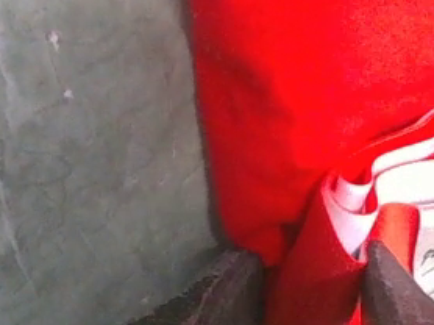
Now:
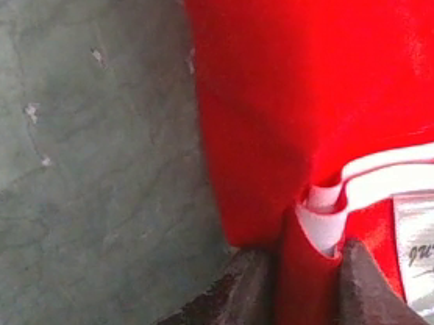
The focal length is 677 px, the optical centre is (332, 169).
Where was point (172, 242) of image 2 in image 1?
[188, 193]
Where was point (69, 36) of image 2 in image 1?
out of view
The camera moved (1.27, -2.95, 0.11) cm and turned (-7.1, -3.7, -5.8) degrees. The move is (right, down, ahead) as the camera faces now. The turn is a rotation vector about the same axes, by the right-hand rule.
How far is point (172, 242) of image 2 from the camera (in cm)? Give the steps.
Match in image 1: (188, 193)
Lens distortion: small
With the camera's turn undone = (188, 193) rotated by (7.1, 3.7, 5.8) degrees = (235, 97)
Parallax in y = 97 - 242 = -145 px
Pixels from centre = 97 - 169 = -72 px
Depth = (focal length * move down - pixels from centre * move ahead) / parallax = (677 * (-2.95) - (-72) * 0.11) / (-145) = (-1997.15 - (-7.92)) / (-145) = -1989.23 / (-145) = 13.7 cm
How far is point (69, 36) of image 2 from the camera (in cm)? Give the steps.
Match in image 1: out of view, so can't triangulate
Depth ≈ 10.5 cm
